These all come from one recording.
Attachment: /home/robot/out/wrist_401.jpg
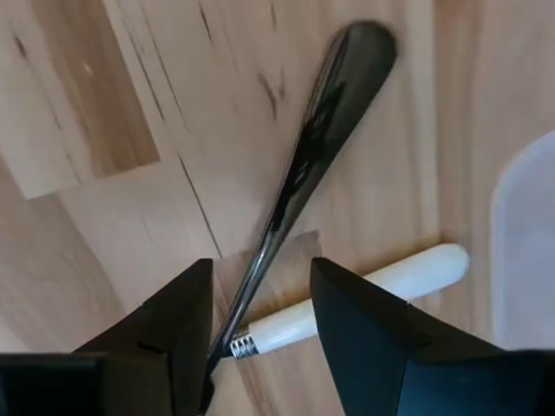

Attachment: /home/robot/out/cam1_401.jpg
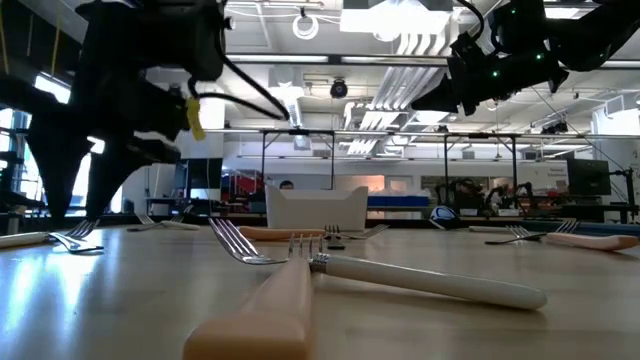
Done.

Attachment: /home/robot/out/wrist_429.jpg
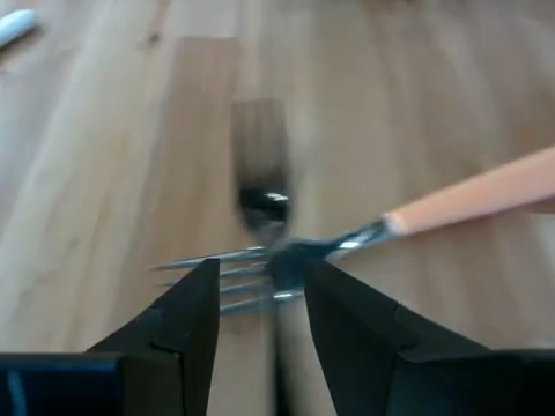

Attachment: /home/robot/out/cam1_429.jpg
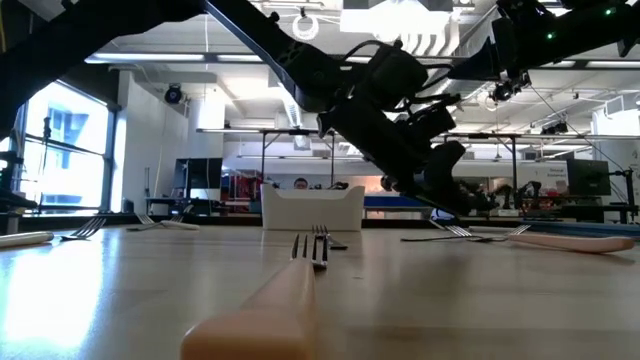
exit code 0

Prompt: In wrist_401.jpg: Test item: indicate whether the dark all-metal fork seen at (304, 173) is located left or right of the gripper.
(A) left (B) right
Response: B

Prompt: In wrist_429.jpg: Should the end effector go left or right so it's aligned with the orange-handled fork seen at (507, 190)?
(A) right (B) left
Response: A

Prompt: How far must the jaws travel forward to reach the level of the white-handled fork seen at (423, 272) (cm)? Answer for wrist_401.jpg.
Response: 2.5 centimeters.

